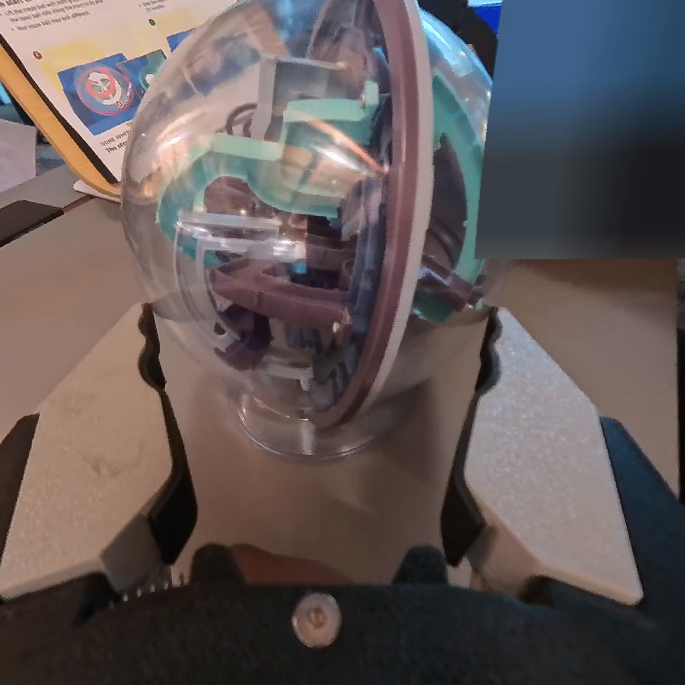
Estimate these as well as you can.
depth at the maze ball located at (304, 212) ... 9.6 cm
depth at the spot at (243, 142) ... 9.7 cm
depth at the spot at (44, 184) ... 54.8 cm
